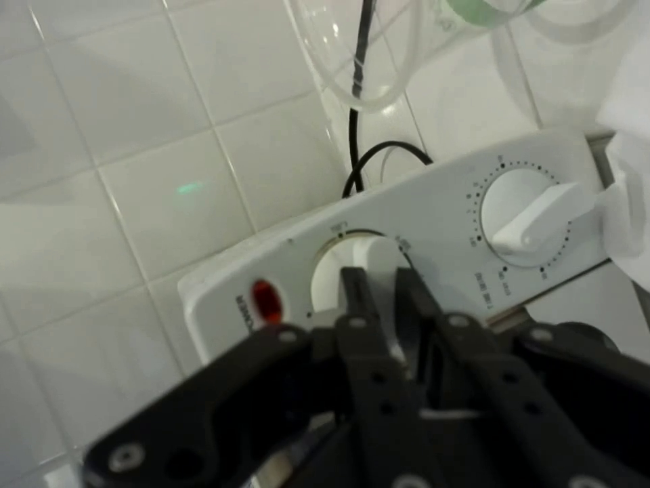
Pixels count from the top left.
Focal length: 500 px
the red light at pixel (267,299) depth (from camera) (inches):
6.8
depth at the top knob at pixel (343,257) (inches):
7.0
camera range gap the spot at pixel (76,377) over the spot at pixel (624,302) (inches):
8.0
the spot at pixel (593,349) camera depth (inches):
4.7
lens-to-spot at pixel (396,146) distance (inches):
16.4
the spot at pixel (28,208) camera distance (inches):
16.5
